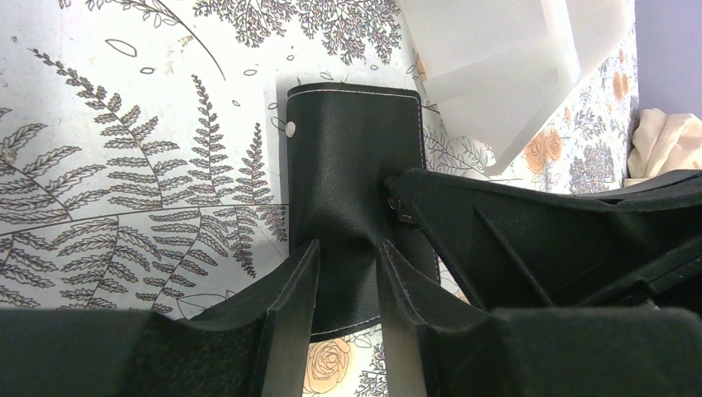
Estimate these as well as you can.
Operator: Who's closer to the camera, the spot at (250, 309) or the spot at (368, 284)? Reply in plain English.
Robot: The spot at (250, 309), by the look of it.
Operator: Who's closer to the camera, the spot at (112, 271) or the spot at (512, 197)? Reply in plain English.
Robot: The spot at (112, 271), by the look of it.
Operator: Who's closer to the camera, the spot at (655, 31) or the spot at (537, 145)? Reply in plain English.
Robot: The spot at (537, 145), by the look of it.
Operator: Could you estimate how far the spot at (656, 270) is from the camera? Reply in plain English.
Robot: It's roughly 11.6 cm from the lens.
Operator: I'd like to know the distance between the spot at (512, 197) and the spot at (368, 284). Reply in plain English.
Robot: Best guess: 7.1 cm.
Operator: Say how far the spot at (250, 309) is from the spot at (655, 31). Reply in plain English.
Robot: Somewhere around 76.8 cm.
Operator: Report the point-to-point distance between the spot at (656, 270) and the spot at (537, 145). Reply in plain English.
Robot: roughly 21.3 cm
